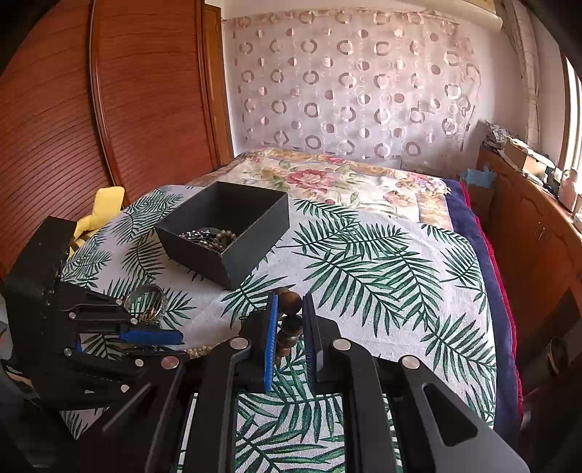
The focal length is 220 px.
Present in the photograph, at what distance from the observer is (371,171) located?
3.891ft

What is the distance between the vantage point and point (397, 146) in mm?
1681

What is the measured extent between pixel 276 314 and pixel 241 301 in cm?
13.0

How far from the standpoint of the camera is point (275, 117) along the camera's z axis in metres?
1.922

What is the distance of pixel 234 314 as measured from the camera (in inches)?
8.26

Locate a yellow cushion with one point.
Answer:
(106, 204)

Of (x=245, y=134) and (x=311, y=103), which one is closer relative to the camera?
(x=311, y=103)

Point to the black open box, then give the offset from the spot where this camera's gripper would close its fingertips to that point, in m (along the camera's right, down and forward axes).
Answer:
(254, 236), offset (-0.038, -0.046, 0.106)

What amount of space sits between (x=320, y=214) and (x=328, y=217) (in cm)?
1.3

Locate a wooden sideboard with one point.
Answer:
(526,233)

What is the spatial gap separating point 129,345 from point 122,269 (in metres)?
0.139

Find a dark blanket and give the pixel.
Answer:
[483, 255]

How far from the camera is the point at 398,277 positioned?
9.14 inches

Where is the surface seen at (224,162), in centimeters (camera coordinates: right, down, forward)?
(-46.0, -58.5, 145.1)

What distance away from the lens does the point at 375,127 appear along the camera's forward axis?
1.660 meters

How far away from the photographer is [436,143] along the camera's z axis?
58.22 inches

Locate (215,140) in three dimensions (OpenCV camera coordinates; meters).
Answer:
(-0.489, -0.686, 1.298)

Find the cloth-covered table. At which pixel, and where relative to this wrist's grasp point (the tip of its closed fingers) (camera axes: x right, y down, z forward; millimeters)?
(381, 261), offset (109, -17, 123)

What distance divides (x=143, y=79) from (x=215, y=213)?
3.195ft

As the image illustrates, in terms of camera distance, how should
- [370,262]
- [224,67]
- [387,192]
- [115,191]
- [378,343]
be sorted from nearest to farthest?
1. [378,343]
2. [370,262]
3. [115,191]
4. [387,192]
5. [224,67]

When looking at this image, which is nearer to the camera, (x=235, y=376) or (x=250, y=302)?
(x=235, y=376)

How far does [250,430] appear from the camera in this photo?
124 millimetres
